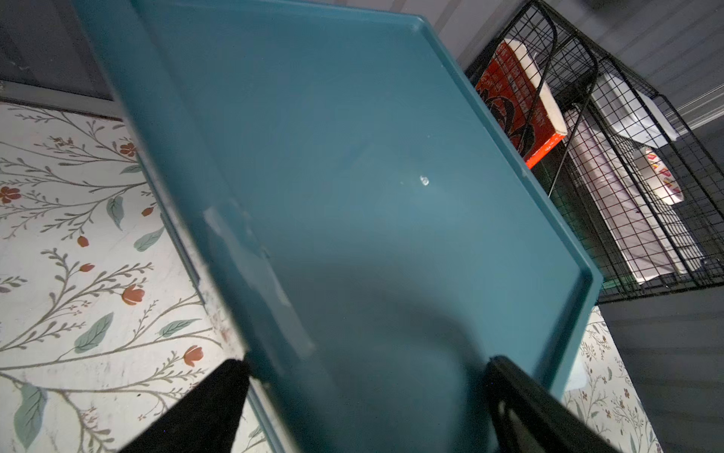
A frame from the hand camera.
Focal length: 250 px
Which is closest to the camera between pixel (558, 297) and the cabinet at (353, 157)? The cabinet at (353, 157).
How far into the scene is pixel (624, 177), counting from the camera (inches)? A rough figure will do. 14 in.
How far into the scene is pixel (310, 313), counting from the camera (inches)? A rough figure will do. 3 in.
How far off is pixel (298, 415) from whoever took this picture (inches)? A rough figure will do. 3 in.
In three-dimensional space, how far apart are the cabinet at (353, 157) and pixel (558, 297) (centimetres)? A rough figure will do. 13 cm.
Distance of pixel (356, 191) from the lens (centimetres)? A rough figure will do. 11 cm.
